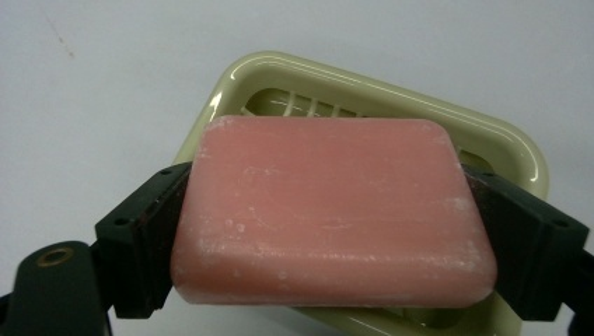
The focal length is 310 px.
<question>width check, the soap vs 3 centimeters: is it wider
Yes or no?</question>
<answer>Yes.</answer>
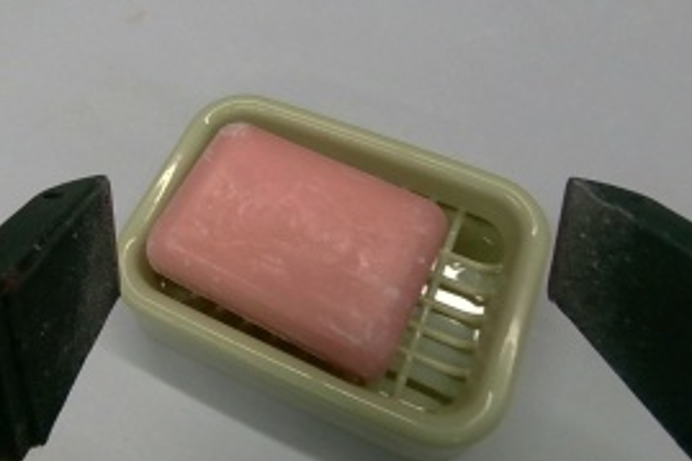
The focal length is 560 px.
<question>width check, the pale green soap dish vs 5 centimeters: is it wider
Yes or no?</question>
<answer>Yes.</answer>
